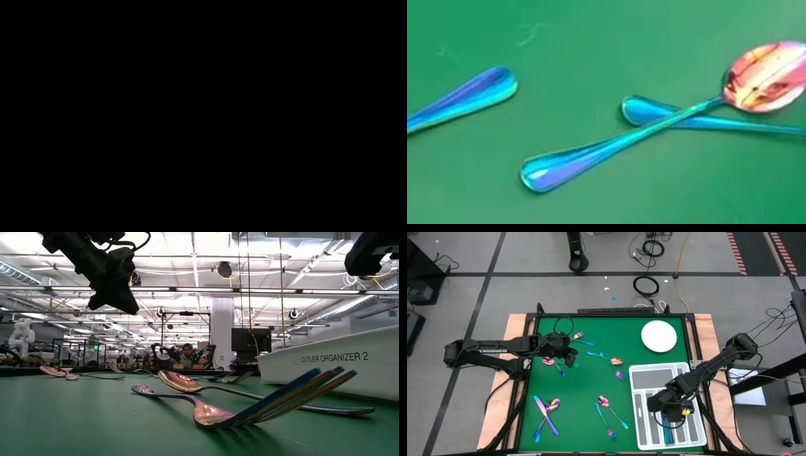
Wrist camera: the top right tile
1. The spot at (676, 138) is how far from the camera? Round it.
Around 12 inches.
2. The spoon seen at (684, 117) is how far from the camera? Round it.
Around 12 inches.
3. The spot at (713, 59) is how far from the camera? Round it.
Around 13 inches.
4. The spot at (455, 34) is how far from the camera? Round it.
Around 12 inches.
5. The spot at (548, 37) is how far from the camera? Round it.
Around 12 inches.
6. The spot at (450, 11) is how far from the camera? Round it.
Around 12 inches.
